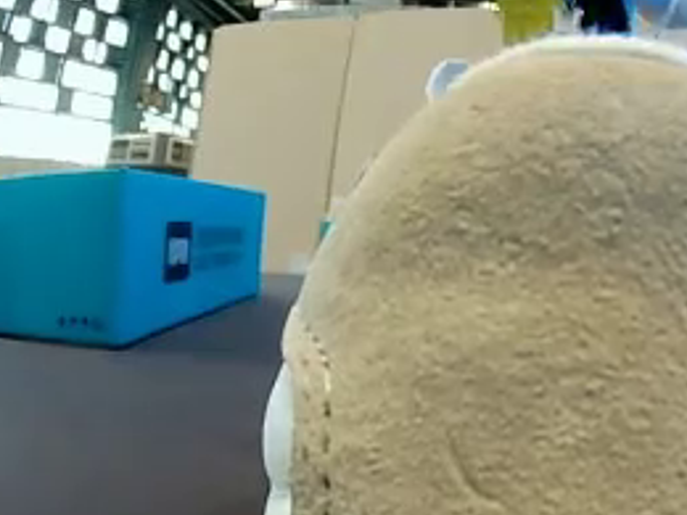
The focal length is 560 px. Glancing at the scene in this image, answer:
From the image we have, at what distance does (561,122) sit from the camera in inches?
2.29

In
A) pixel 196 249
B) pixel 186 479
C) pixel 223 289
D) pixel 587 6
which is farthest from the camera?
pixel 223 289

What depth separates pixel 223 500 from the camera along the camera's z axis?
0.20m

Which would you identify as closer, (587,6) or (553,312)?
(553,312)

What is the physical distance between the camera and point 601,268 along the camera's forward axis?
5.5 cm

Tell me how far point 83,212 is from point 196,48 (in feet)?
22.20

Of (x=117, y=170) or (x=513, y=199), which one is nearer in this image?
(x=513, y=199)

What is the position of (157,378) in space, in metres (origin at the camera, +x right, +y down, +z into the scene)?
(-0.129, 0.074, 0.358)

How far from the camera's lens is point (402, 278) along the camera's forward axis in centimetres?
6.4

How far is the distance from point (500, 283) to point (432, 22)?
255.7 cm

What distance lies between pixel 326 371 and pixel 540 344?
0.03 m

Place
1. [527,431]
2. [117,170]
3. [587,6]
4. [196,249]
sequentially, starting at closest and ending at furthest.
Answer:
[527,431] → [587,6] → [117,170] → [196,249]

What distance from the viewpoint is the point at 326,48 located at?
2.57 metres

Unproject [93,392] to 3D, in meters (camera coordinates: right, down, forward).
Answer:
(-0.162, 0.073, 0.322)

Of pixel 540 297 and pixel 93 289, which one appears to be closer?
pixel 540 297

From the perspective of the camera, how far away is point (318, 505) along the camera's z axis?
2.40 inches

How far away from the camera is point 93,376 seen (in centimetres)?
35.6

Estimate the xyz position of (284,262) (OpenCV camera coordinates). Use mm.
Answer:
(-283, 19, 2648)

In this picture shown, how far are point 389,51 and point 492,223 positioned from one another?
2564 mm

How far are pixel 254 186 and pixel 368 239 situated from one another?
2695mm

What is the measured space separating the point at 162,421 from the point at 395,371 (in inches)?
10.05

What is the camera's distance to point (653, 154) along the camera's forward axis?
0.178 feet

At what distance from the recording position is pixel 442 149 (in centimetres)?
6.4
